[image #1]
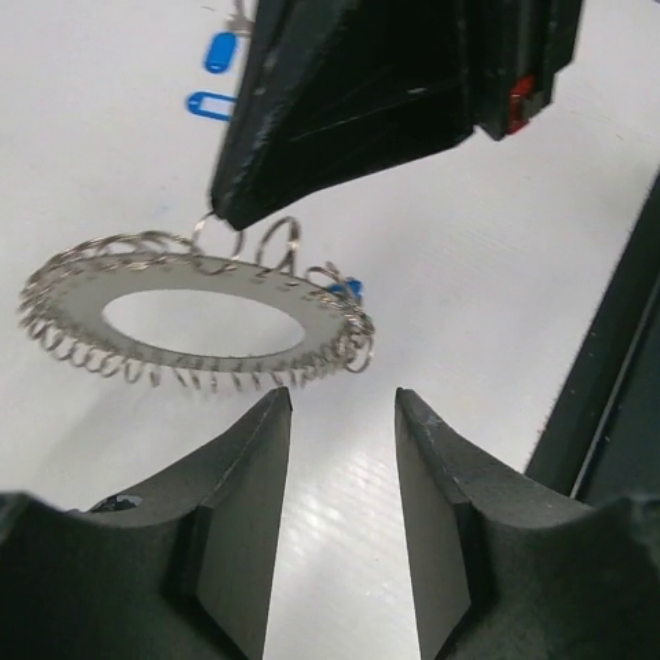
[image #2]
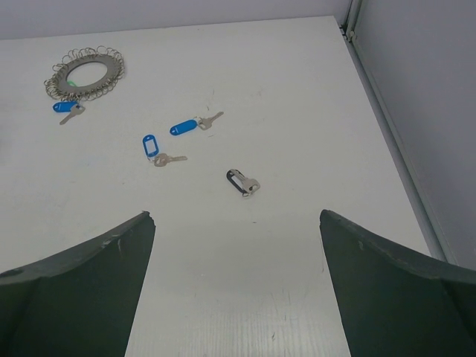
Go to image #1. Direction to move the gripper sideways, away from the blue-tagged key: right.
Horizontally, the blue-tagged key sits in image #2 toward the left.
